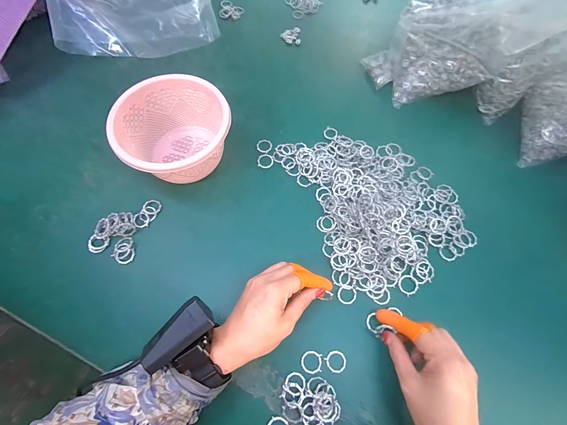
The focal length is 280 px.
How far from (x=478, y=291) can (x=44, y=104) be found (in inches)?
28.46

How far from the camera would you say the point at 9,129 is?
430 mm

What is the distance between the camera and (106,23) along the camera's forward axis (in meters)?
0.473

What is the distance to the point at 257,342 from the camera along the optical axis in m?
0.282

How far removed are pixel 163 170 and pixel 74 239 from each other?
0.159m

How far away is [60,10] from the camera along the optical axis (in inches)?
17.92

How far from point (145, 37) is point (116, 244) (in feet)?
1.253

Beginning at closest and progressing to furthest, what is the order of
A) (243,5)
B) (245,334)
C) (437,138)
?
(245,334), (437,138), (243,5)

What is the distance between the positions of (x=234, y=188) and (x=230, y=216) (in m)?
0.045

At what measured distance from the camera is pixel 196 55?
0.526 metres

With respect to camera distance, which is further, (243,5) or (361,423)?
(243,5)

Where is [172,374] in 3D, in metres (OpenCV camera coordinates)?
(-0.106, 0.154, 0.269)

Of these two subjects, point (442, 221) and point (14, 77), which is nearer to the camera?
point (442, 221)

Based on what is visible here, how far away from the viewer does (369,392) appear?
321 mm

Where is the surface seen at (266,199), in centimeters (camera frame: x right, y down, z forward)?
(-2.6, -1.9, 41.6)

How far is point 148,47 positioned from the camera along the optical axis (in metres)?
0.511

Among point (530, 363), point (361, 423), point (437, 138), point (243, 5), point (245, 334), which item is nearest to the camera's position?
point (245, 334)

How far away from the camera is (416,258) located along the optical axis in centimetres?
37.1

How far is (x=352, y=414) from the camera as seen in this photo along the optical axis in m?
0.311

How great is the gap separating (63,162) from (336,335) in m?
0.456

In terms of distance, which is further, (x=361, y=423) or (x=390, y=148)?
(x=390, y=148)

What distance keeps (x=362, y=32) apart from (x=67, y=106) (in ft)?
1.807

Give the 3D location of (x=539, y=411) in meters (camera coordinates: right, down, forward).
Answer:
(0.311, 0.242, 0.344)
